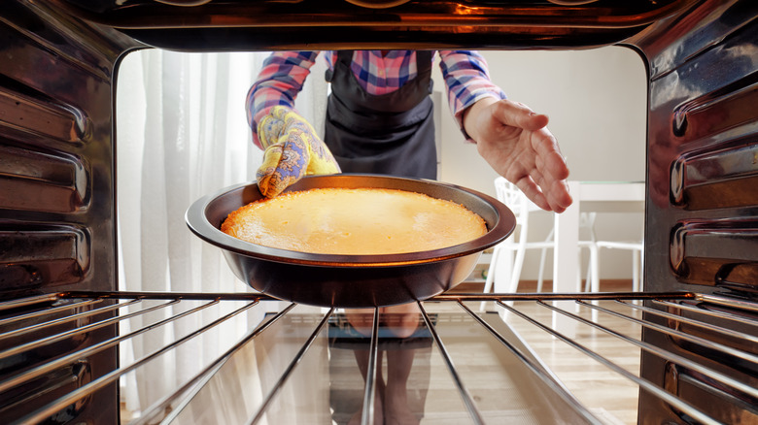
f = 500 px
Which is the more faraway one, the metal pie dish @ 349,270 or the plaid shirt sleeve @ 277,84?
plaid shirt sleeve
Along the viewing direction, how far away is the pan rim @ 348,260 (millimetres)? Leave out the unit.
368
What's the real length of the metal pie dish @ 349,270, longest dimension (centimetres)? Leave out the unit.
24.9
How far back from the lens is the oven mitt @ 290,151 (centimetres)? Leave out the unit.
63.1
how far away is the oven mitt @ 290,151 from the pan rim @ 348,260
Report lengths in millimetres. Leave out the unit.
300
